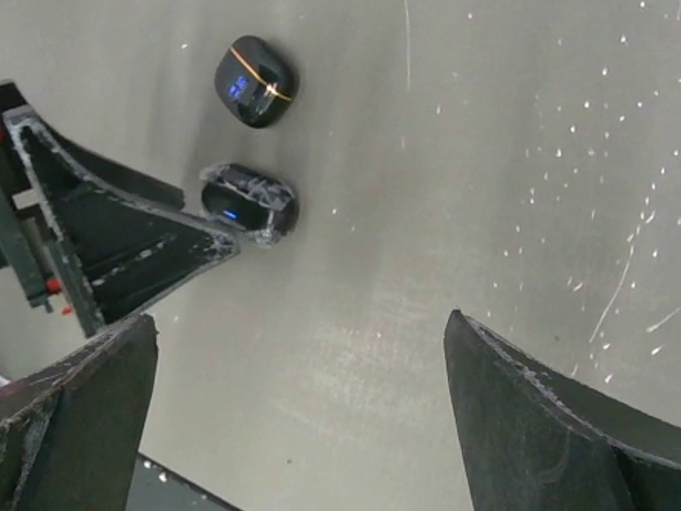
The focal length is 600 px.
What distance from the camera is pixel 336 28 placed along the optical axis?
1.110 ft

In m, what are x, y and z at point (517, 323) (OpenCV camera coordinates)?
(0.082, 0.031, 0.283)

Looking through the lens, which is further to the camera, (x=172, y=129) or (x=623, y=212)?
(x=172, y=129)

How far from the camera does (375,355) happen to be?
32.2 cm

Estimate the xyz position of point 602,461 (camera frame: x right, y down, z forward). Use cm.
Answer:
(3.1, 2.5, 7.3)

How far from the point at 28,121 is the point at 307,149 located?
0.160 m

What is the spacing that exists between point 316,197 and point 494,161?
10.3 cm

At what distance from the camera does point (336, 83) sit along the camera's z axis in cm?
33.8

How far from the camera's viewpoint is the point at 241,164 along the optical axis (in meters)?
0.372

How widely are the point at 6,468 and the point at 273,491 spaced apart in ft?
0.999

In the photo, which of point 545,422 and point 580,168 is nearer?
point 545,422

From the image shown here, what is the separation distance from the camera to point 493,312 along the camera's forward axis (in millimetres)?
289

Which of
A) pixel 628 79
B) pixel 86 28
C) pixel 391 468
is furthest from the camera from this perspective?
pixel 86 28

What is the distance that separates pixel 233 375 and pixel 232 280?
5.9cm

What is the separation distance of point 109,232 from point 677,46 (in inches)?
9.99

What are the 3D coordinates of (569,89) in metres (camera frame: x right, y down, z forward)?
(0.103, -0.075, 0.273)

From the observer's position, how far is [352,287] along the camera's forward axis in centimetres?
33.0

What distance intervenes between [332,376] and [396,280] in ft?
0.221

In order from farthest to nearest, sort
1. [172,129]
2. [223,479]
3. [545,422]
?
[172,129]
[223,479]
[545,422]

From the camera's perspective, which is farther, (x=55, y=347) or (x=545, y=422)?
(x=55, y=347)

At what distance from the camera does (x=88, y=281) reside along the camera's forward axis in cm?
26.1

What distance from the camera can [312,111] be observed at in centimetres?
34.6

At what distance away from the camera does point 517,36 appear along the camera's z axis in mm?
285
